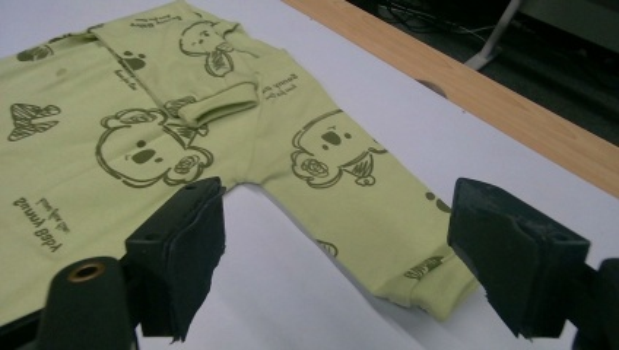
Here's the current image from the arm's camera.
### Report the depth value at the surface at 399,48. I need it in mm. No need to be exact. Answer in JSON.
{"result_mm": 383}

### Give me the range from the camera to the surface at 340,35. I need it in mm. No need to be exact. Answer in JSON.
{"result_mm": 351}

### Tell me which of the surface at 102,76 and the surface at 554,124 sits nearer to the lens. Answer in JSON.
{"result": "surface at 102,76"}

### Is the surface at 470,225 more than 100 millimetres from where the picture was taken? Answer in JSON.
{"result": false}

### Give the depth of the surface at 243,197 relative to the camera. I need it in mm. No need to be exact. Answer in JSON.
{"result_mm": 223}

